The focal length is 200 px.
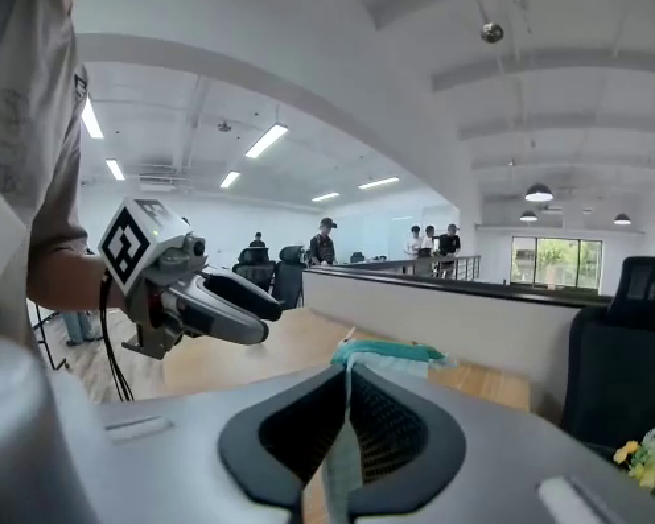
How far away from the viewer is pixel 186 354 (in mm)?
657

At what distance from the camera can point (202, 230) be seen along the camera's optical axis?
220.27 inches

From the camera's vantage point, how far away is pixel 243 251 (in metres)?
2.026

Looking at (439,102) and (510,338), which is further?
(439,102)

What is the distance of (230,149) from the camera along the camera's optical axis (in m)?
4.568

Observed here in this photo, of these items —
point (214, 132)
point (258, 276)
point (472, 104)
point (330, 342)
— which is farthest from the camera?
point (214, 132)

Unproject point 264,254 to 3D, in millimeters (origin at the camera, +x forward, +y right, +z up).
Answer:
(2172, -687, 89)

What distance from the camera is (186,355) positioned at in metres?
0.649

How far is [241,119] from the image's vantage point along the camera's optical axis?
336.8 cm

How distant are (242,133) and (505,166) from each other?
20.687 ft

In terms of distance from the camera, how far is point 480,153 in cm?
363.5

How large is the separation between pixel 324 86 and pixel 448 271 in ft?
12.433

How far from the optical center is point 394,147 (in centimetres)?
182.9

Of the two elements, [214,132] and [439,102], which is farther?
[214,132]

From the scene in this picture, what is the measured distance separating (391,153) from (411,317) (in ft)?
6.215

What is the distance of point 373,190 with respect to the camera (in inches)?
239.04

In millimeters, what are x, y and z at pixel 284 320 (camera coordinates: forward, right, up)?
(1084, -243, -321)

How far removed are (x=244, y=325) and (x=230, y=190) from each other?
6.990m

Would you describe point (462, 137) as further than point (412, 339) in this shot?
Yes

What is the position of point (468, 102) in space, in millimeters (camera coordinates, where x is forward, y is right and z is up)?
(2372, 2271, 2771)

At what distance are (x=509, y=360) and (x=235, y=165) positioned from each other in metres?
6.820

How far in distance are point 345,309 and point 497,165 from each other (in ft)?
18.375

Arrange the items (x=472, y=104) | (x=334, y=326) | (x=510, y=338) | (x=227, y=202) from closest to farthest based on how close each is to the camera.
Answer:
(x=510, y=338) < (x=334, y=326) < (x=472, y=104) < (x=227, y=202)
